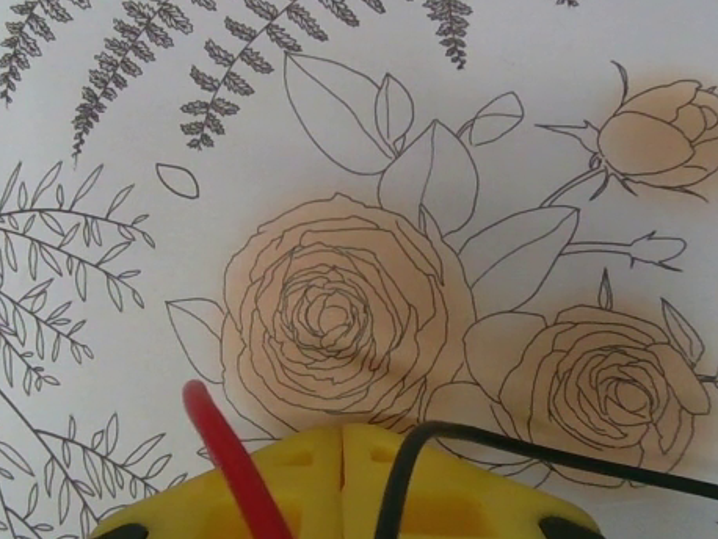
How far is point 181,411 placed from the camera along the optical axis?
0.101 m

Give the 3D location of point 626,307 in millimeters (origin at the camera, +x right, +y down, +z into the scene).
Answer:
(39, 6, 92)

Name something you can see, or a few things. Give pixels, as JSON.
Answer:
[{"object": "dark strand", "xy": [386, 514]}, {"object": "red strand", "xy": [240, 483]}]

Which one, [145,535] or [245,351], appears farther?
[245,351]

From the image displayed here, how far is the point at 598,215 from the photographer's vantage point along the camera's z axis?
0.093m

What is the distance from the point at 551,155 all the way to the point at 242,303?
5.4cm

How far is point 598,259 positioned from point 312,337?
0.148ft

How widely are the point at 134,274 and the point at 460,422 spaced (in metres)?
0.059

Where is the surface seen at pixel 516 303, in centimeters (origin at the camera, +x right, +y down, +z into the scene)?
(2.4, 0.5, 9.4)

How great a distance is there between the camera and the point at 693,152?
0.299 ft

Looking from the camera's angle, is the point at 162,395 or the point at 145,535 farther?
the point at 162,395

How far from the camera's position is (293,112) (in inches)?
3.92

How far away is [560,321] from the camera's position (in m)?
0.093

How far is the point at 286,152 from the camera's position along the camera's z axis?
100 mm

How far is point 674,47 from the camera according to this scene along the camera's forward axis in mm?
92

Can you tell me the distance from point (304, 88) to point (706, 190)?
6.3cm

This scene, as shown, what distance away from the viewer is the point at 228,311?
10.0 cm

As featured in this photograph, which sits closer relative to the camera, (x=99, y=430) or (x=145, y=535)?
(x=145, y=535)
